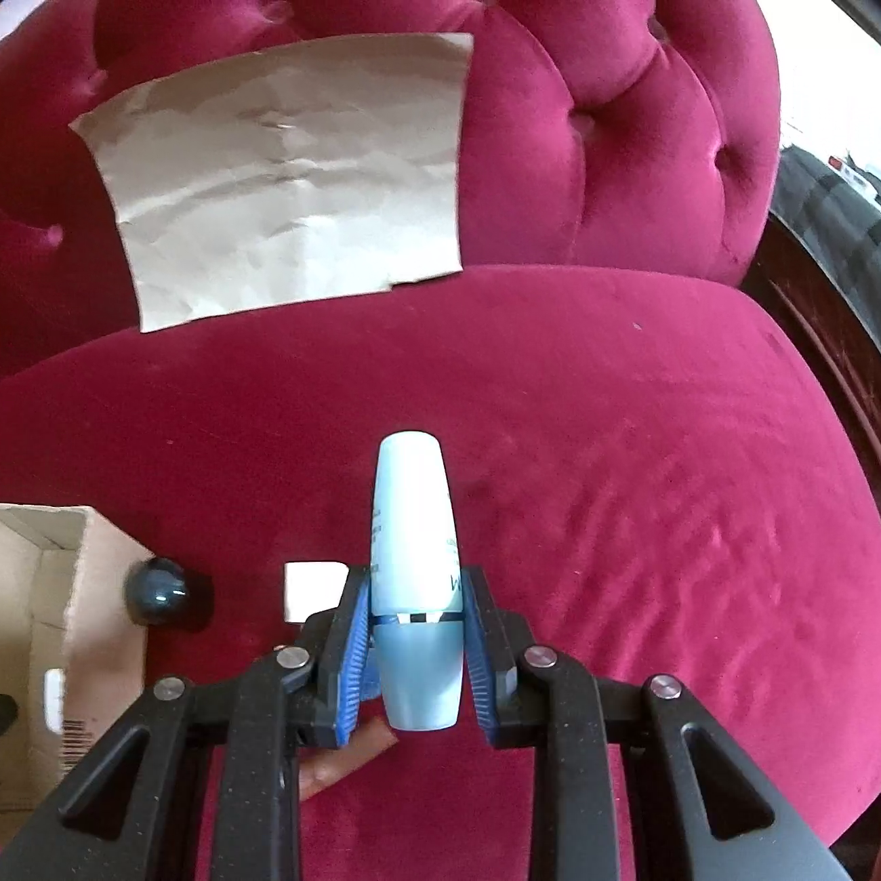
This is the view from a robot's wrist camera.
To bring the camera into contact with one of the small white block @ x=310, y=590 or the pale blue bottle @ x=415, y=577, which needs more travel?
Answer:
the small white block
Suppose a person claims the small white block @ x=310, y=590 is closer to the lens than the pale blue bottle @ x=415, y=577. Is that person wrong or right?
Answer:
wrong
